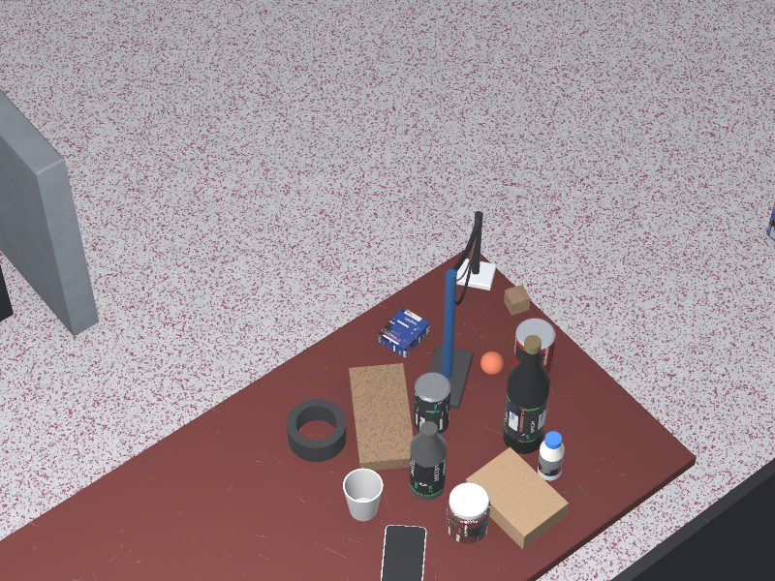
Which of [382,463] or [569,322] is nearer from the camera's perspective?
[382,463]

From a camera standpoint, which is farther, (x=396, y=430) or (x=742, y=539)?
(x=396, y=430)

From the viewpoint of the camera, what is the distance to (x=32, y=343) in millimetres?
4312

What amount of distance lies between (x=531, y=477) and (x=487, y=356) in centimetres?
28.1

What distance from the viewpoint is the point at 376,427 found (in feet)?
11.128

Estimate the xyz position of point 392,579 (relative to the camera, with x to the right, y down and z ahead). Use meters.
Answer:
(0.009, 0.510, 3.224)

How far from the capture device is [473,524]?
10.557ft

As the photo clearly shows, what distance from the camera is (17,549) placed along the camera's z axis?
327.2 centimetres

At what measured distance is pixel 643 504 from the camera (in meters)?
4.039

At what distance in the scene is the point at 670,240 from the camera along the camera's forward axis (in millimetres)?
4499

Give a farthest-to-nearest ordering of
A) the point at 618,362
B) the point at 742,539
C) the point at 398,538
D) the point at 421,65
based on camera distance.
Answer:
the point at 421,65 → the point at 618,362 → the point at 398,538 → the point at 742,539

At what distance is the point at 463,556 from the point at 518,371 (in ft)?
1.134

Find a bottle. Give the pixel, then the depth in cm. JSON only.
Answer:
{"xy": [526, 400], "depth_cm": 325.5}

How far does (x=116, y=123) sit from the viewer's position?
4744 millimetres

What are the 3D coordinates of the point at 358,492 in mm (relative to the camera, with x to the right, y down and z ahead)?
(-52, 366, 3318)

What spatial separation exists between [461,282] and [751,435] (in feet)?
3.028

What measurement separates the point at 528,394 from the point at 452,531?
0.279 metres

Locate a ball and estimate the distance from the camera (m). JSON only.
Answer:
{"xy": [492, 362], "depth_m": 3.471}

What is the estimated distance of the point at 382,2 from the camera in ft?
16.466
